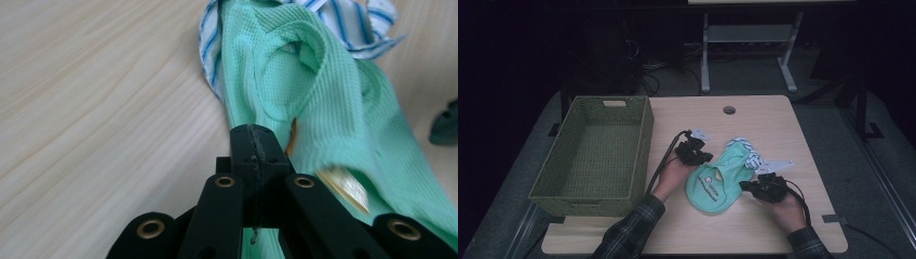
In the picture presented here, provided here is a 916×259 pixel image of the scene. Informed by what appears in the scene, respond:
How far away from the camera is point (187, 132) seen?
0.516 ft

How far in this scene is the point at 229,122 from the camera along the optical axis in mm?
162

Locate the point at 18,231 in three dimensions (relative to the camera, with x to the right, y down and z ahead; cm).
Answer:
(-11.0, 5.3, 12.2)

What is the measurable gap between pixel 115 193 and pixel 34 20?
0.538 feet

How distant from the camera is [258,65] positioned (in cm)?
17.3

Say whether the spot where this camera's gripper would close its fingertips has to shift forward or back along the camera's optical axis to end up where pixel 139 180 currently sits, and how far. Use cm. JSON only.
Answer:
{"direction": "forward", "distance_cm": 2.7}

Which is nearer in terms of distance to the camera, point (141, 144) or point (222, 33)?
point (141, 144)

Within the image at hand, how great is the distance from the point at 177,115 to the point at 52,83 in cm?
9.2

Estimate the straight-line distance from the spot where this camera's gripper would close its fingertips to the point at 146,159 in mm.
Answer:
70

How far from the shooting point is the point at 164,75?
0.579ft

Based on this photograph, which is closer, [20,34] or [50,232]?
[50,232]

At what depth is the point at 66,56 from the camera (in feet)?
0.574

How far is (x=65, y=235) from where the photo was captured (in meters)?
0.123

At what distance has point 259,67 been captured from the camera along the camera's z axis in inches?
6.79

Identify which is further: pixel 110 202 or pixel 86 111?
pixel 86 111

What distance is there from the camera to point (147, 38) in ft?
0.628

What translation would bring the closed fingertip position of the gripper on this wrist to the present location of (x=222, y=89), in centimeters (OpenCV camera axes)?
(-1.4, -3.7, 5.7)

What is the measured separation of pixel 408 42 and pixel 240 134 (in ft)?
0.758

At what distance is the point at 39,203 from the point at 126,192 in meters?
0.046

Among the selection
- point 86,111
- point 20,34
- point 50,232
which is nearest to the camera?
point 50,232

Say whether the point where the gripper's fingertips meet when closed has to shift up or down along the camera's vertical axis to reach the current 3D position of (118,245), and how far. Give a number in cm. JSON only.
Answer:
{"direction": "down", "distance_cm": 1.8}

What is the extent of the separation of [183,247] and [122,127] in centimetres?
12.5

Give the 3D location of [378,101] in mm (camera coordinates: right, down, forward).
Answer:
(113, -21, 176)

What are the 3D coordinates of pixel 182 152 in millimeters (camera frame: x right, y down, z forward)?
(-30, 15, 151)

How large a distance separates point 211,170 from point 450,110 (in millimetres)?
148

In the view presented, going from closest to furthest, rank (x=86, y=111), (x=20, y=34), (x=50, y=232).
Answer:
(x=50, y=232) → (x=86, y=111) → (x=20, y=34)

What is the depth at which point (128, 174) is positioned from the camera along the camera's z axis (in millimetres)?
141
